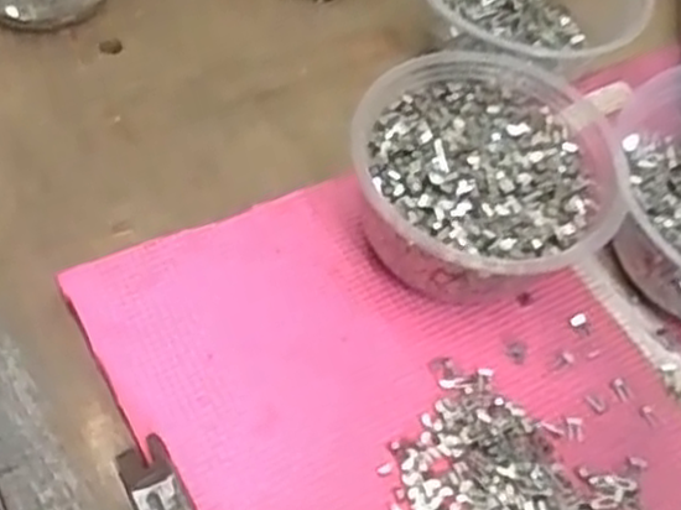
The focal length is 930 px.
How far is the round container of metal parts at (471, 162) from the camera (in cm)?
41.8
